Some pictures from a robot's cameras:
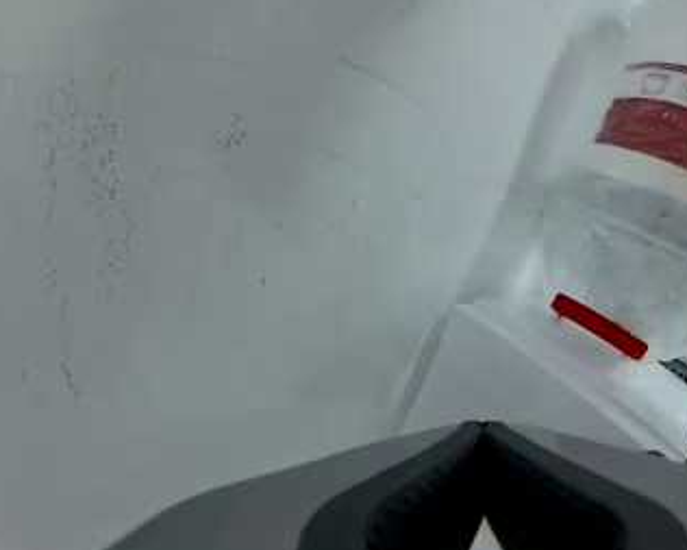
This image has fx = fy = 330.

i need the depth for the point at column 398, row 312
about 13.5 inches
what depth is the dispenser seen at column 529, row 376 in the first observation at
about 10.5 inches
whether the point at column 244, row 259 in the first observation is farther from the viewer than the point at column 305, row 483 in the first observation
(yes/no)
yes
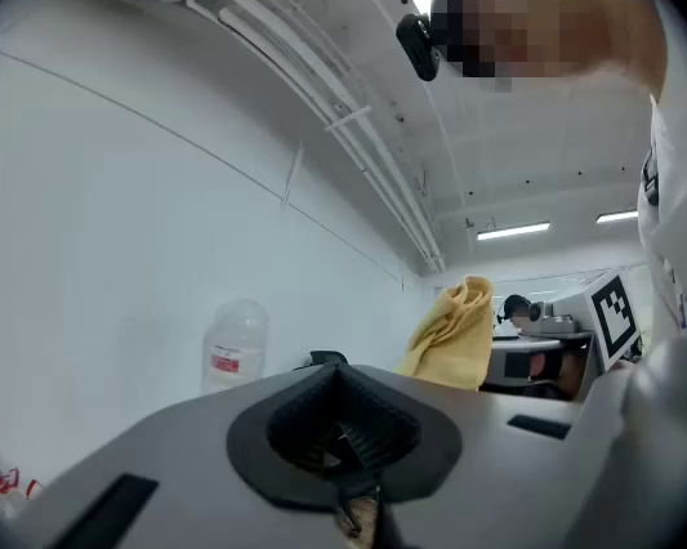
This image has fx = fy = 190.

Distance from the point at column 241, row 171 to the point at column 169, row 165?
about 16.5 inches
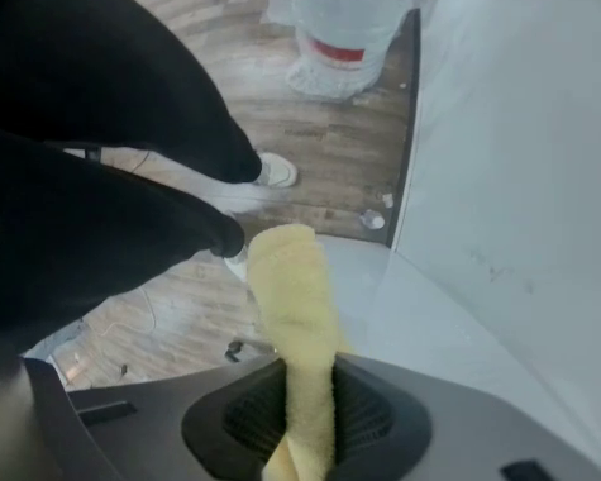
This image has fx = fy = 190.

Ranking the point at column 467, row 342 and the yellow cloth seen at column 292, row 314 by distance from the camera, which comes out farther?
the point at column 467, row 342
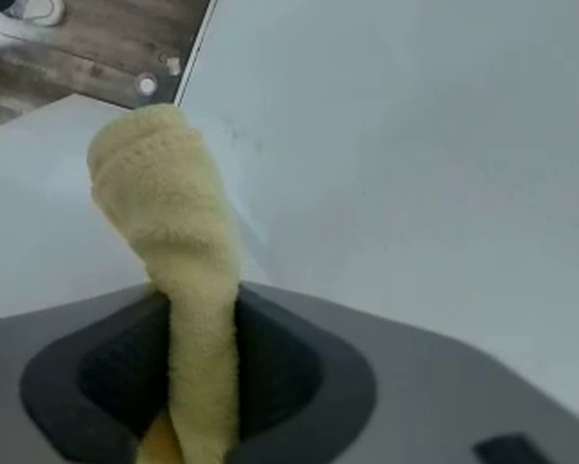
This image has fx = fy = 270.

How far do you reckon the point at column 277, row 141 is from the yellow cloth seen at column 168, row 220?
about 7.7 inches
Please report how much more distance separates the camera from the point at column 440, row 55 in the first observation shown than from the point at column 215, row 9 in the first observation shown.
about 2.3 inches
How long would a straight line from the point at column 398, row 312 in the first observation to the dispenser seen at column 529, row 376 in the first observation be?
about 5.8 inches
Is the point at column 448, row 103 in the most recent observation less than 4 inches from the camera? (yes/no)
no
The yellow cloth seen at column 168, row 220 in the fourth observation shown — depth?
about 3.6 inches
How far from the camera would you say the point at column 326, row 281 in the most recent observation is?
about 8.0 inches
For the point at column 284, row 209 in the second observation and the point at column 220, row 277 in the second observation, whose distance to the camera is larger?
the point at column 284, row 209 in the second observation
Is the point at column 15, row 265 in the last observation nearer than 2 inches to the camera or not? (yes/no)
no
